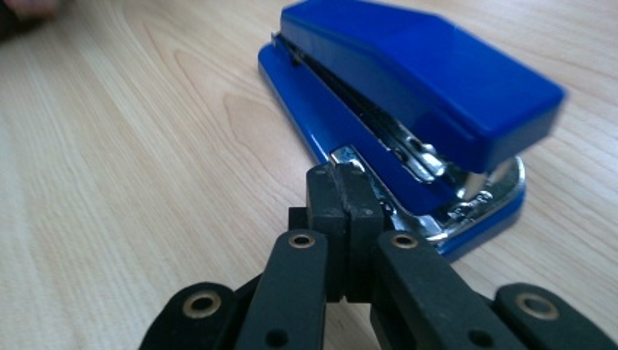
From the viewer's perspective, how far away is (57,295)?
0.12 metres

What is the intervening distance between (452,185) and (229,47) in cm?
15.2

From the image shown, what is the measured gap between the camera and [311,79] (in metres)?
0.14

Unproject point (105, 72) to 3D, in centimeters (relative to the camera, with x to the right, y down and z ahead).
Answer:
(-12.4, -6.2, 19.2)

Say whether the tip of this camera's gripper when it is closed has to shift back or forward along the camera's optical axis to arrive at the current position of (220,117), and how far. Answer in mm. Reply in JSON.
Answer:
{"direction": "forward", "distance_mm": 44}

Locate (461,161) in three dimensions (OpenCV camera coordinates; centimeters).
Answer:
(3.6, -0.3, 7.5)

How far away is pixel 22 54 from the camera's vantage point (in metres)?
0.21

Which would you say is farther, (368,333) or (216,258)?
(216,258)

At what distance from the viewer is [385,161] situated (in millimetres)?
95

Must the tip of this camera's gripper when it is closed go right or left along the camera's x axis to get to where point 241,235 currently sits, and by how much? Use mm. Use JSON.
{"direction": "left", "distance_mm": 34}

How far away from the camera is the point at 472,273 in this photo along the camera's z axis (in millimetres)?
101

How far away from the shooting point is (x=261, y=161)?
138mm

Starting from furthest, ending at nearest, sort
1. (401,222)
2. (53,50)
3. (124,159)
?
(53,50)
(124,159)
(401,222)

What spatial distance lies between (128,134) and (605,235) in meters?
0.20

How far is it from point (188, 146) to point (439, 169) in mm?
110

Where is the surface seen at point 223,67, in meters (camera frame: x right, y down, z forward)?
(-0.048, -0.060, 0.178)

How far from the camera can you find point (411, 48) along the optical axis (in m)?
0.09

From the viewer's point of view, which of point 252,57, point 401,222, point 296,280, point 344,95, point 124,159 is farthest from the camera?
point 252,57

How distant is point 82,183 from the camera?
0.475ft

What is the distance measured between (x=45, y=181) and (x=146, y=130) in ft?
0.17

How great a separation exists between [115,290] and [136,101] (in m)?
0.10

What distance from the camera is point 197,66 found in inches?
7.17

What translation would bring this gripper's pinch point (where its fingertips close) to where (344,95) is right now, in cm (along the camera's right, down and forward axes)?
(0.4, -3.5, 0.2)

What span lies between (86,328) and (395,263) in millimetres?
109

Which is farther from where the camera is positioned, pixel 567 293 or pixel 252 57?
pixel 252 57

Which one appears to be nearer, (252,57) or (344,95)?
(344,95)

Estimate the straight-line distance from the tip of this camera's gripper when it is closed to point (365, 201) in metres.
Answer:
0.03
